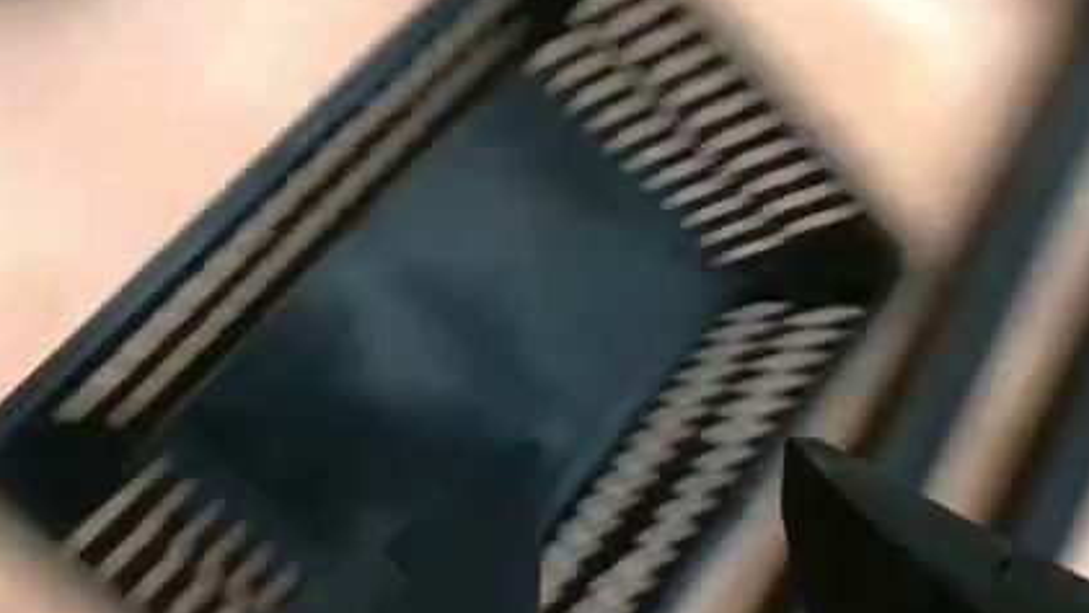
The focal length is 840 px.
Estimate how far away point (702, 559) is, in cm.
21.6
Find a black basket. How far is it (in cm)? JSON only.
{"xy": [534, 280], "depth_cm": 20.3}
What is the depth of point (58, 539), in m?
0.165
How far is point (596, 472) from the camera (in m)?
0.207
